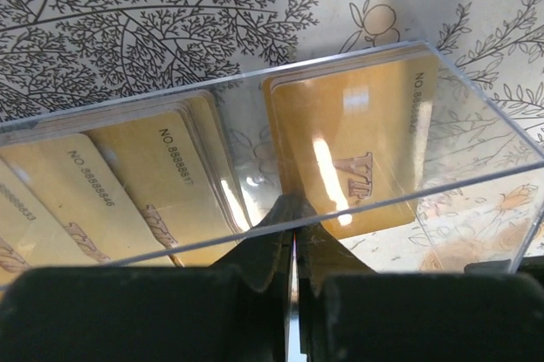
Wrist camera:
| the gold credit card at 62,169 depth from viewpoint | 120 millimetres |
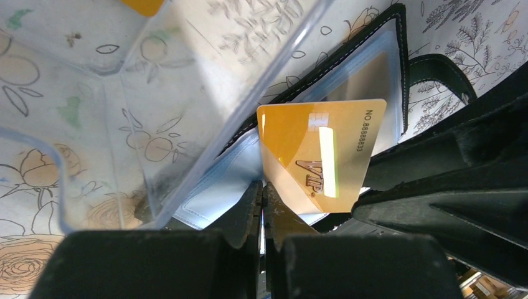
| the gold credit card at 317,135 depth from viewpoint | 130 millimetres |
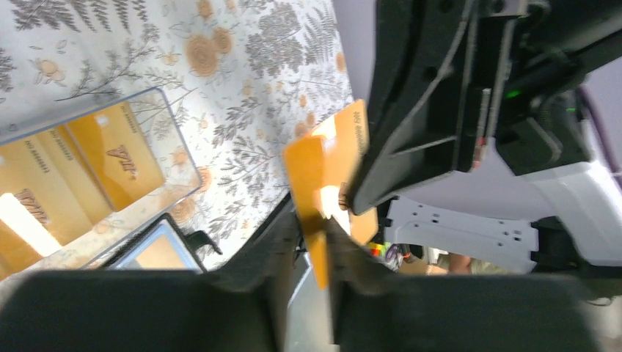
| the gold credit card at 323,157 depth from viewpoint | 139 millimetres |
